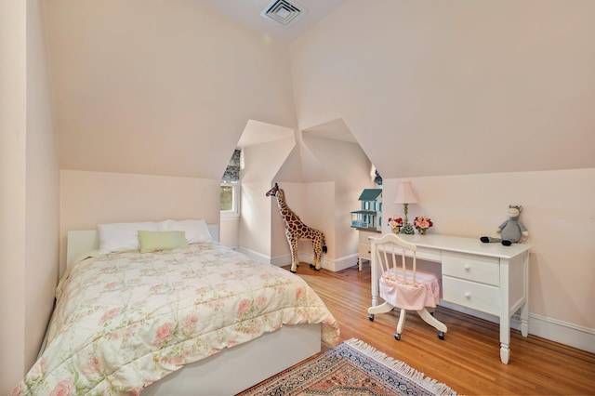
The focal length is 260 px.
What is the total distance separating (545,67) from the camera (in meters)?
1.83

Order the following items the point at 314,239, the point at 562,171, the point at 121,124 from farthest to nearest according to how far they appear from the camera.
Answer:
the point at 314,239 > the point at 121,124 > the point at 562,171

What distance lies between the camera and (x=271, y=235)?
4.39 metres

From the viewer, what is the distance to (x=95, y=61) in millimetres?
2230

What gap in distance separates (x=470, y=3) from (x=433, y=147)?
1.27m

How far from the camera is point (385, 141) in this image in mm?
3025

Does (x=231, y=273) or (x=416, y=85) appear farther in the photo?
(x=416, y=85)

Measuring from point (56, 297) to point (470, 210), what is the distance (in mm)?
4099

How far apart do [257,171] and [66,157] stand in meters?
2.55

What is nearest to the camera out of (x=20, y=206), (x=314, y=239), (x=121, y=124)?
(x=20, y=206)

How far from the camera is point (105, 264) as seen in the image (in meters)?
2.26

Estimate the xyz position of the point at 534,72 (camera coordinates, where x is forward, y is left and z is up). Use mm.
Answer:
(1873, -1693, 901)

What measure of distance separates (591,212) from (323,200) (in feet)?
9.87

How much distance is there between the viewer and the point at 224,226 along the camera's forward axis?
192 inches

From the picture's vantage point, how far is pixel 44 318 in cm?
190

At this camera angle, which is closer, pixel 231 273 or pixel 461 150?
pixel 231 273

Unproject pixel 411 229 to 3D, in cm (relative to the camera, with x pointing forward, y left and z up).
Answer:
(301, -131, -36)

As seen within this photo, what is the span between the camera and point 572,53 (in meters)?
1.71

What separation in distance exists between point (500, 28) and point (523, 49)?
224mm

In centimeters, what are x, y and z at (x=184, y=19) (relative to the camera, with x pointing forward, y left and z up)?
(227, 98, 155)

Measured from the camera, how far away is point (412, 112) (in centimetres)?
258

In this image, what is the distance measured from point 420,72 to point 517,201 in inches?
58.5

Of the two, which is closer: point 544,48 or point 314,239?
point 544,48
